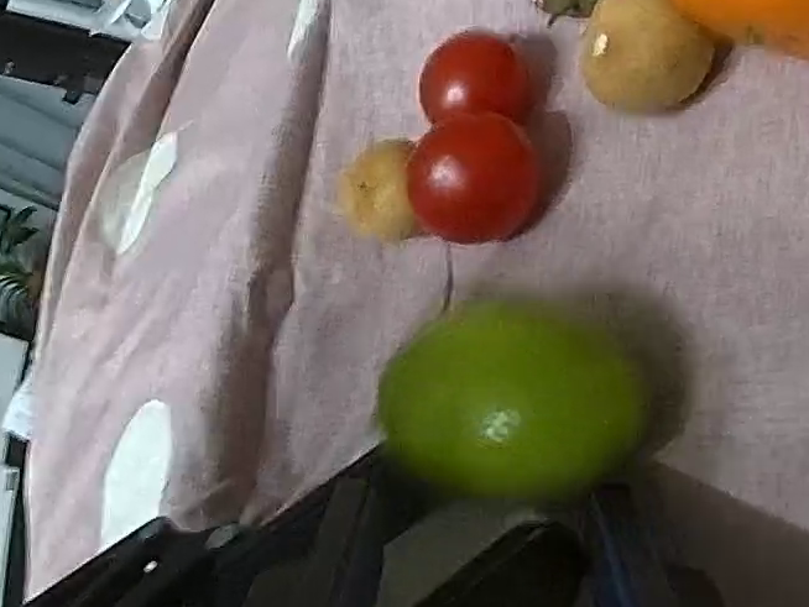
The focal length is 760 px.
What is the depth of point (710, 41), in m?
0.13
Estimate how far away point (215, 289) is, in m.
0.27
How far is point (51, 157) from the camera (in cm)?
183.5
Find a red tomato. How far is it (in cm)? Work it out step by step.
Location: (470, 176)
Endpoints: (407, 177), (539, 177)
Size in pixels = 539 - 407 = 132 px
Actual size ~ 2.8 cm
Depth = focal length * actual size / size in pixels = 760 * 2.8 / 132 = 16.1 cm
